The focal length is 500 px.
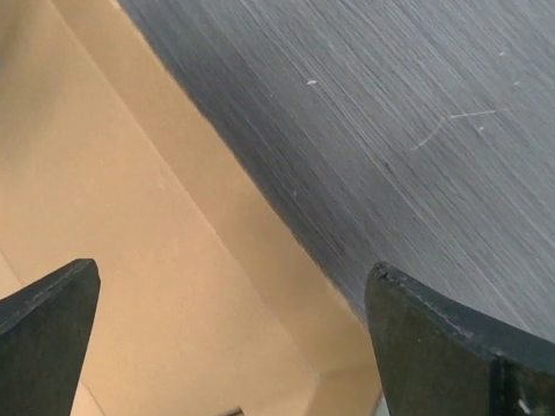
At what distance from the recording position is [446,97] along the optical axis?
1.079 ft

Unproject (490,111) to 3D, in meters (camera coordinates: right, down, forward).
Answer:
(0.133, -0.060, 0.325)

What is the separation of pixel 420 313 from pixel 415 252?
0.227 meters

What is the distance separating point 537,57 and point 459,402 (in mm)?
295

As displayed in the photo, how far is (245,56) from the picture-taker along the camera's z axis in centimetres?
34.8

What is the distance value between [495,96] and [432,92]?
38 millimetres

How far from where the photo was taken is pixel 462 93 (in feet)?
1.075

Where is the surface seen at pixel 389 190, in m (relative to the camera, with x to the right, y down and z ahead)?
(0.072, -0.011, 0.331)

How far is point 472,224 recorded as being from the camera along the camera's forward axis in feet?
1.060

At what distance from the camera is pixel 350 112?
0.336 meters

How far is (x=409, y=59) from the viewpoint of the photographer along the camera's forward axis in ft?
1.092

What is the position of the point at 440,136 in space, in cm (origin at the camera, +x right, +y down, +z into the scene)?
(10.3, -4.6, 32.8)

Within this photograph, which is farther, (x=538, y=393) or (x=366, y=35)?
(x=366, y=35)

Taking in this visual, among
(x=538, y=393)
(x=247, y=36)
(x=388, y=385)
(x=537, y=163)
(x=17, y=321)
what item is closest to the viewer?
(x=538, y=393)

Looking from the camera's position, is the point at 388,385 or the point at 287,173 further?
the point at 287,173

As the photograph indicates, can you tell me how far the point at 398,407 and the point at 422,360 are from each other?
0.022m

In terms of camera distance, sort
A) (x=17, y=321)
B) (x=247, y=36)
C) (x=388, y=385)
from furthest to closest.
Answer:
(x=247, y=36) → (x=388, y=385) → (x=17, y=321)

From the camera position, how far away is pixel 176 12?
356 mm

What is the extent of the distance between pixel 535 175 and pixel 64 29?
11.44 inches

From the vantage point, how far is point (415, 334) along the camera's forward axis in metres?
0.111

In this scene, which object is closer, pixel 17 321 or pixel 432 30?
pixel 17 321

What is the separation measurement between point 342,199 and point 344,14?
124 mm

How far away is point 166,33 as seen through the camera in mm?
356
